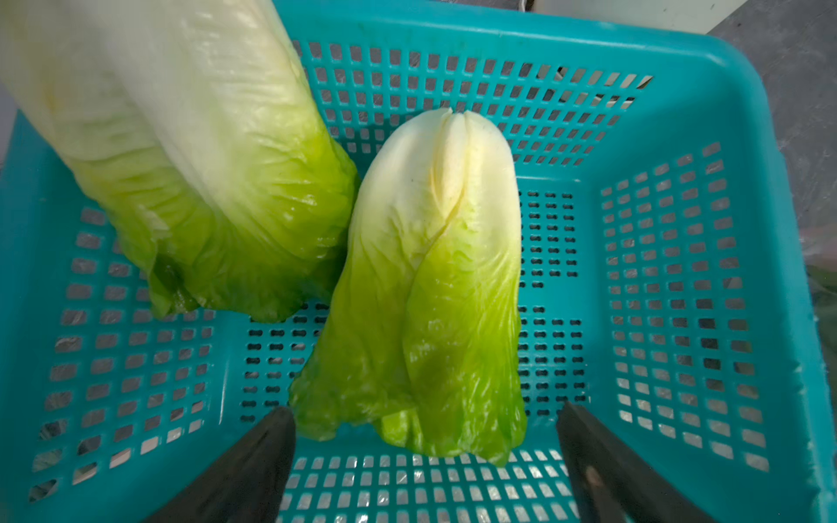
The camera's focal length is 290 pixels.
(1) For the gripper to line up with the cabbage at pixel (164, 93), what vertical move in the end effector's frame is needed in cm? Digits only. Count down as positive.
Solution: -9.0
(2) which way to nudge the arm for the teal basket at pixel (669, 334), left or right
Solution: right
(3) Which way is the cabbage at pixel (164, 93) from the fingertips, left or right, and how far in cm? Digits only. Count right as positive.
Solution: -8.1
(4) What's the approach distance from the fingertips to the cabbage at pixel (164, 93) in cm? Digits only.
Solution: 4.2
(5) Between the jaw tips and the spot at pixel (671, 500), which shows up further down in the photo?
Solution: the spot at pixel (671, 500)
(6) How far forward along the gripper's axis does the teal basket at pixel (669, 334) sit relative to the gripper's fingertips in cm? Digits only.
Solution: 8.5
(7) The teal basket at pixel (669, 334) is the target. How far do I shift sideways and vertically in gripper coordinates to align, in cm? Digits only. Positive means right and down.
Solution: (15.9, 3.9)
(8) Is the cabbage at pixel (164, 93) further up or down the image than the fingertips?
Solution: up
